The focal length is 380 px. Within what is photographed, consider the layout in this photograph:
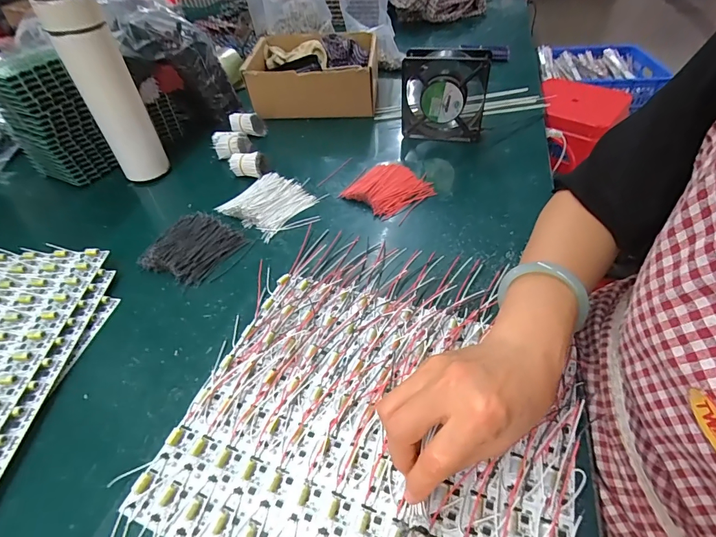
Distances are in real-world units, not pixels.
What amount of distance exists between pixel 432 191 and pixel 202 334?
332 mm

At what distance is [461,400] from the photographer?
222mm

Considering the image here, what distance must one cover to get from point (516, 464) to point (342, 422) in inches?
5.07

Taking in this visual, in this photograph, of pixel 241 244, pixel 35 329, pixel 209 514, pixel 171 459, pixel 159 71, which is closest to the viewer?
pixel 209 514

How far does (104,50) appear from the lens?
0.436 metres

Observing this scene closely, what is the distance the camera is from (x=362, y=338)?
35.2 cm

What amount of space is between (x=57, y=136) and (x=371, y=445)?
22.04 inches

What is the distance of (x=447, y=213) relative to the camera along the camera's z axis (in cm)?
47.6

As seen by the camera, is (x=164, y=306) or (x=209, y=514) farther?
(x=164, y=306)

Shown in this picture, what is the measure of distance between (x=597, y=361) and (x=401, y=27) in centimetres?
100.5

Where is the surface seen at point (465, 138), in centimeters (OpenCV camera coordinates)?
(16.6, -20.0, 58.8)

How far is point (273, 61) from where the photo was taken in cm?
70.0

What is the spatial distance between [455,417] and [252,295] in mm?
256

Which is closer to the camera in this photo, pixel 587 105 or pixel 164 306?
pixel 164 306

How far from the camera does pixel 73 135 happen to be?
1.721 ft

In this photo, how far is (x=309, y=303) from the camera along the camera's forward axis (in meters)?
0.382

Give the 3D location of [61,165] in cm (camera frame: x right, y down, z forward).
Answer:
(-41.4, -14.4, 53.6)

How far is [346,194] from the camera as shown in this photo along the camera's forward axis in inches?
20.21

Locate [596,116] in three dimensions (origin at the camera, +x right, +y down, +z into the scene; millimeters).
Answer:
(762, -487, 1223)

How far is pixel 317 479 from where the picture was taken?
27.5 cm

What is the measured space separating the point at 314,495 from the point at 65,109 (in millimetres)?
565

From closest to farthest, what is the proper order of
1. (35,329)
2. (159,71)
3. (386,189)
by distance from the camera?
1. (35,329)
2. (386,189)
3. (159,71)

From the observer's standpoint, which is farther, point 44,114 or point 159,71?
point 159,71
